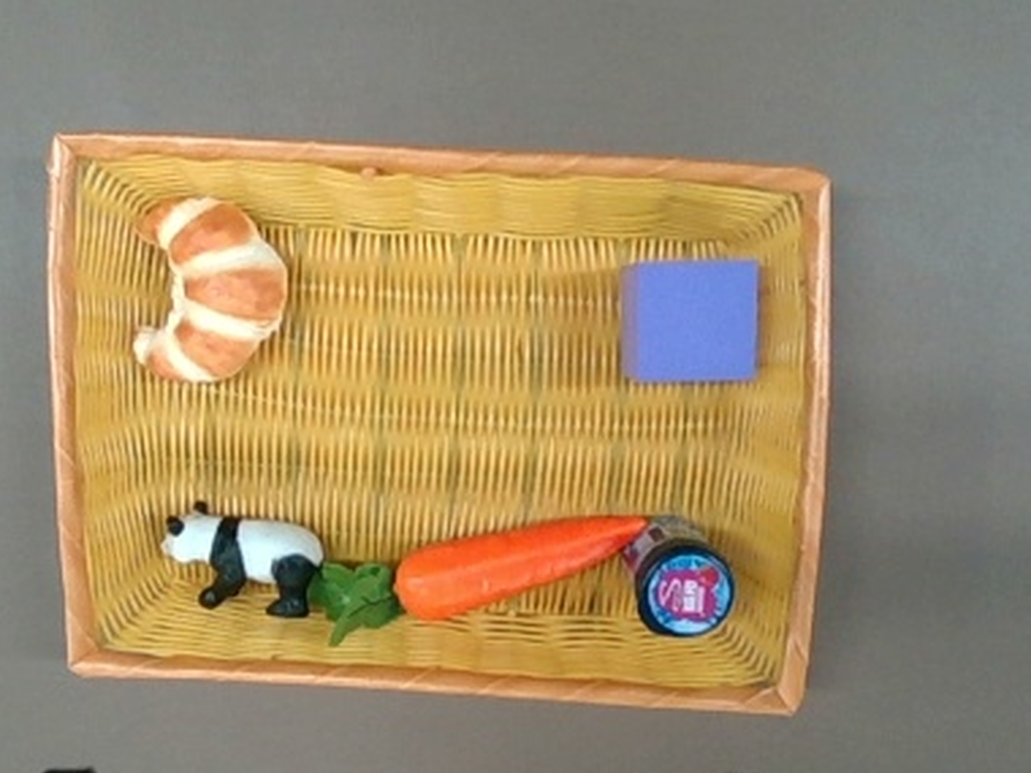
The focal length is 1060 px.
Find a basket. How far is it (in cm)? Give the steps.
Position in the image: (440, 394)
Opposite edges: (55, 405), (822, 441)
Size in the image = √((822 - 55)² + (441 - 405)²) = 768 px
Actual size ≈ 39.6 cm
Depth = focal length · actual size / size in the image = 1060 · 39.6 / 768 = 54.7 cm
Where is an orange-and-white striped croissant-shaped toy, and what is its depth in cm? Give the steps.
Position in the image: (229, 278)
Opposite edges: (208, 381), (213, 200)
Size in the image = √((213 - 208)² + (381 - 200)²) = 181 px
Actual size ≈ 9.6 cm
Depth = focal length · actual size / size in the image = 1060 · 9.6 / 181 = 56.2 cm
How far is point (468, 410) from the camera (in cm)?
60.1
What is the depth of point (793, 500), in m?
0.55
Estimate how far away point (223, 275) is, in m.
0.55
